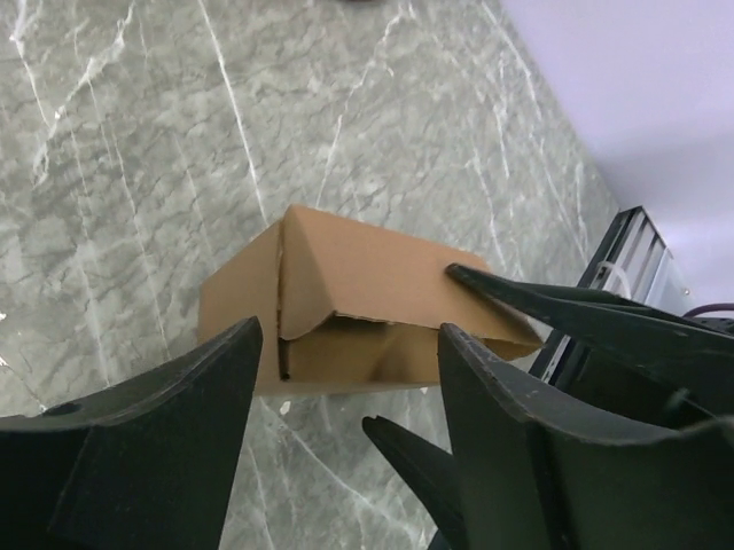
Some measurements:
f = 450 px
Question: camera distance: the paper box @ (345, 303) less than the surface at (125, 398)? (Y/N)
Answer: N.

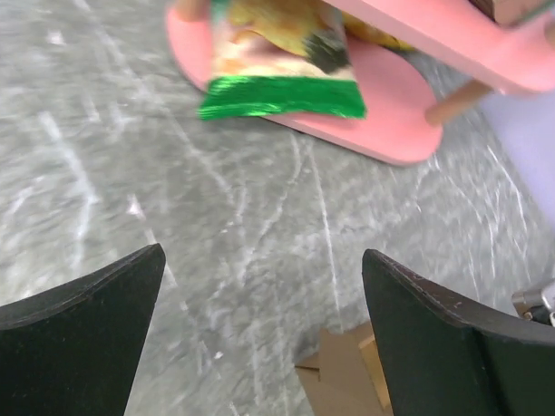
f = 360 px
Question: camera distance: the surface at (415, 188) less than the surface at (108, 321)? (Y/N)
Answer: N.

